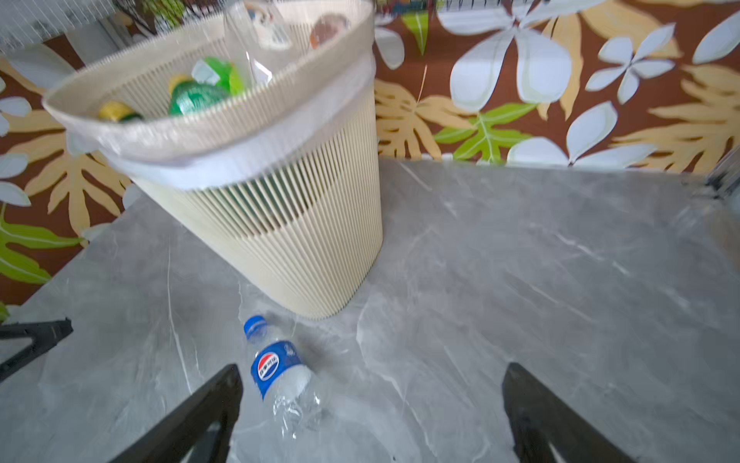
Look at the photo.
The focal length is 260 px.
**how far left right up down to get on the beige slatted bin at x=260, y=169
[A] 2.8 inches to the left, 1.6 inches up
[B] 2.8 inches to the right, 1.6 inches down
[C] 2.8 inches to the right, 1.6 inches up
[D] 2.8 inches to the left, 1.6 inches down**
A

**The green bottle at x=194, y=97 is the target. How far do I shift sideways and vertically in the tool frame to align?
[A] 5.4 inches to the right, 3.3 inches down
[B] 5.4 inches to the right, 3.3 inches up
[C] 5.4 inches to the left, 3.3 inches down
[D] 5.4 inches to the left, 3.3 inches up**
D

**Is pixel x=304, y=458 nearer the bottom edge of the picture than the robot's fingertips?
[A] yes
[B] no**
A

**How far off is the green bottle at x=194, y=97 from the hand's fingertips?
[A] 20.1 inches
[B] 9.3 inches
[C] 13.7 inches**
B

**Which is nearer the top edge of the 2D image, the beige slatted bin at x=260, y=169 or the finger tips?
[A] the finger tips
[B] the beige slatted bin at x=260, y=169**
B

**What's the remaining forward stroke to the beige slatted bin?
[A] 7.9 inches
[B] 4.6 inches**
B

